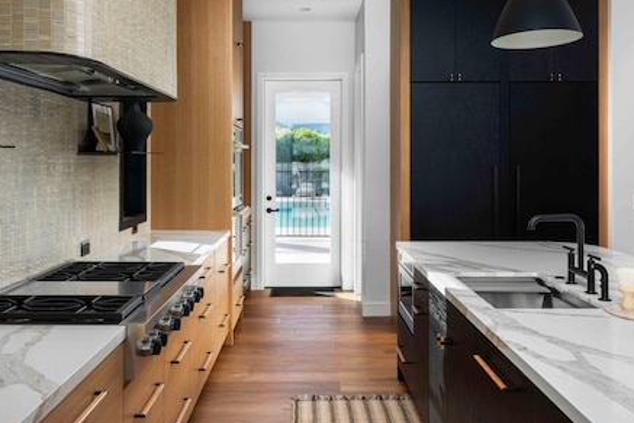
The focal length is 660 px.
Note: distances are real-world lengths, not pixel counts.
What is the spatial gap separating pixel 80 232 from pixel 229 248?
1722 mm

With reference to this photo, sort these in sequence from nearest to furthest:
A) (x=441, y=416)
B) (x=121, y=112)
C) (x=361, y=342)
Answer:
(x=441, y=416), (x=121, y=112), (x=361, y=342)

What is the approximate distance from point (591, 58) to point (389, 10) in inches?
65.4

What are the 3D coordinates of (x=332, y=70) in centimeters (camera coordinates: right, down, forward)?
(16, -144, 670)

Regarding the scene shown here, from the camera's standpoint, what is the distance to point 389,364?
438 centimetres

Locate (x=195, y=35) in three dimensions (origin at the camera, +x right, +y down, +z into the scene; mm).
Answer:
(-862, -1245, 4640)

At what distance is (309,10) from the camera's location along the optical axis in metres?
6.18

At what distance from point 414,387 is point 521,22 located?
186 centimetres

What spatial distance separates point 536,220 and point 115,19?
5.46ft

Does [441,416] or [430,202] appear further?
[430,202]

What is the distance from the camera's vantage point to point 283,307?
604cm

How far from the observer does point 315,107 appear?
6840 mm

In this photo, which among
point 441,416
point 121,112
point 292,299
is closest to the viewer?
point 441,416

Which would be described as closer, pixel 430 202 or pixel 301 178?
pixel 430 202

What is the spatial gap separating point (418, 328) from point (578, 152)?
2615 mm

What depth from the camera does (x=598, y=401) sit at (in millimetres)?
1245

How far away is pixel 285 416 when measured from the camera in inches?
135

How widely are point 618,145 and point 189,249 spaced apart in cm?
341

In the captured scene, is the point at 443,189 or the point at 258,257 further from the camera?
the point at 258,257

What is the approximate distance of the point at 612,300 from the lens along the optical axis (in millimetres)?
2196

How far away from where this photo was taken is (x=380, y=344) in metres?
4.86

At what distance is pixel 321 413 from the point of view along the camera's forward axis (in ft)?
11.4

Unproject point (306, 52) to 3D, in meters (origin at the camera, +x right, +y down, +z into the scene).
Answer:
(-0.10, -1.61, 6.70)
